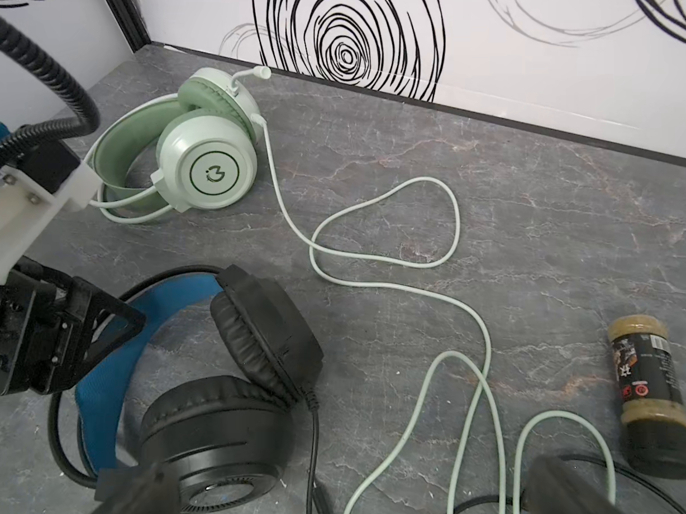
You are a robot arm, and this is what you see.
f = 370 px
If the brown spice jar is handed over to where the mint-green headphones sits, which way does it travel in the image, left or right?
Options: right | left
Answer: left
With scissors working down from the picture's top, which of the mint-green headphones or the brown spice jar do they reach first?
Options: the brown spice jar | the mint-green headphones
Answer: the mint-green headphones
With a dark bar growing down from the image's top, would the brown spice jar stay uncovered longer than the mint-green headphones?
Options: yes | no
Answer: yes
If the mint-green headphones were nudged slightly to the left in the image, would the gap between it and the brown spice jar in the photo shrink?
Options: yes | no
Answer: no
